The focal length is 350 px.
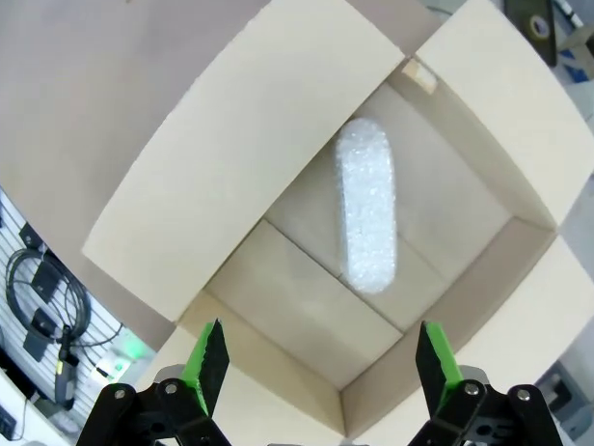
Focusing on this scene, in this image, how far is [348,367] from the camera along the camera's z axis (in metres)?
0.451

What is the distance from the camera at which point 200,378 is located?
0.334ft

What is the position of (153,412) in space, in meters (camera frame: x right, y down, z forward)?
(-0.042, 0.055, 0.085)

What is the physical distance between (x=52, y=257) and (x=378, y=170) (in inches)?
24.72

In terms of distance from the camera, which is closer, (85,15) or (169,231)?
(169,231)

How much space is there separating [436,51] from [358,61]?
74 millimetres

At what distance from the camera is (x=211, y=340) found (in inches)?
4.85

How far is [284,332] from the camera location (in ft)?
1.448

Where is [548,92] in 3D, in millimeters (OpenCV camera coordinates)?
(260, -138, 277)

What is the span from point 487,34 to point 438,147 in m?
0.156

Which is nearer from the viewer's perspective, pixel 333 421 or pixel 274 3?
pixel 274 3

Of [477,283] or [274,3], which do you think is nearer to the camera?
[274,3]

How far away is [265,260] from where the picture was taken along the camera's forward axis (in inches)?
16.58

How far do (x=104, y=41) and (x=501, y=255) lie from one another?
58.5 centimetres

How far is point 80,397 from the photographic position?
654mm

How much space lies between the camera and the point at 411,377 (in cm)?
36.5

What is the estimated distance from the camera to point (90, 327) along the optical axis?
61.9cm
